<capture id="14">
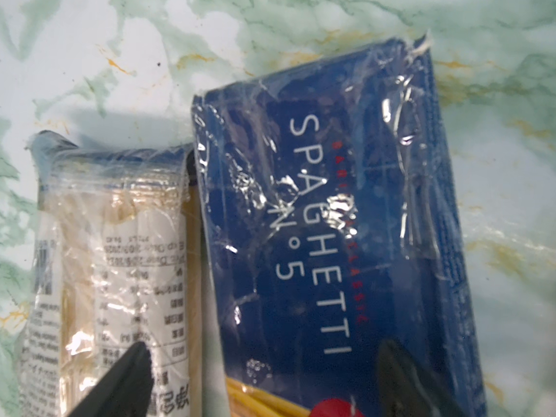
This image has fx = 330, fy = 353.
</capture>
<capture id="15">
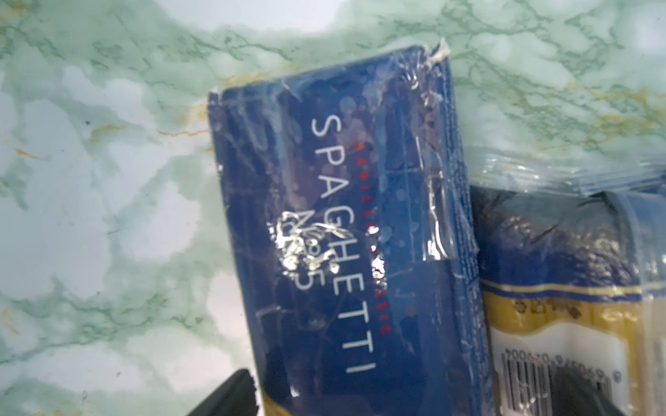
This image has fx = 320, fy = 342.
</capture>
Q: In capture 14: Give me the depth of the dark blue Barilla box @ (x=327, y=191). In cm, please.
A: ~9.3 cm
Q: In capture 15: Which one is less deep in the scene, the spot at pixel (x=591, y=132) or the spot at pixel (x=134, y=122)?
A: the spot at pixel (x=591, y=132)
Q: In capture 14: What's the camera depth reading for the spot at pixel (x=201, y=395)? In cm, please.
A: ~14.1 cm
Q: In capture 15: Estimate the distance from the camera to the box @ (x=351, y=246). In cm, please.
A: ~9.2 cm
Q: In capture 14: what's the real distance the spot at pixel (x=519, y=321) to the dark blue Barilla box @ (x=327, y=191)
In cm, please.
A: ~8.1 cm
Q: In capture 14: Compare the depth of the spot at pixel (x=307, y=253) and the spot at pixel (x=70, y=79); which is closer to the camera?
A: the spot at pixel (x=307, y=253)
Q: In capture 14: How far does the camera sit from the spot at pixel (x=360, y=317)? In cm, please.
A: ~9.7 cm
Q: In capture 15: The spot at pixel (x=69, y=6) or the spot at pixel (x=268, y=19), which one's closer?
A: the spot at pixel (x=268, y=19)
